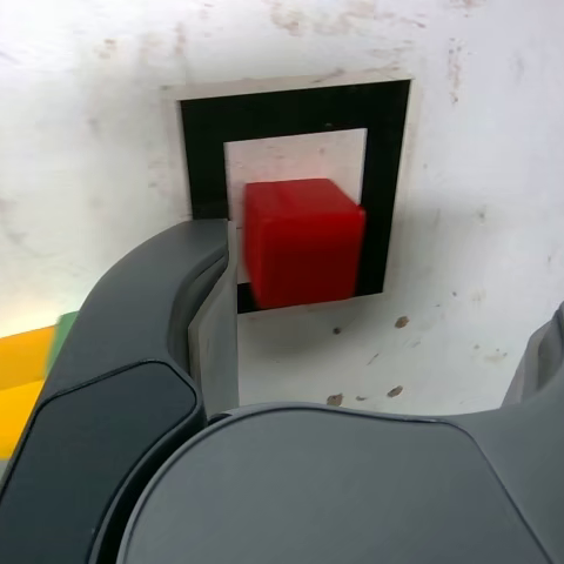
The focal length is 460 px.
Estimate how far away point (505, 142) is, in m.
0.210
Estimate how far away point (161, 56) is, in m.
0.171
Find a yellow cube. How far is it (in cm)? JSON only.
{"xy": [5, 378], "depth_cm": 20.1}
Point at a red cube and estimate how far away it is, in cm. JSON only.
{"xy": [302, 226], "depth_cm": 16.9}
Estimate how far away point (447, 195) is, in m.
0.219
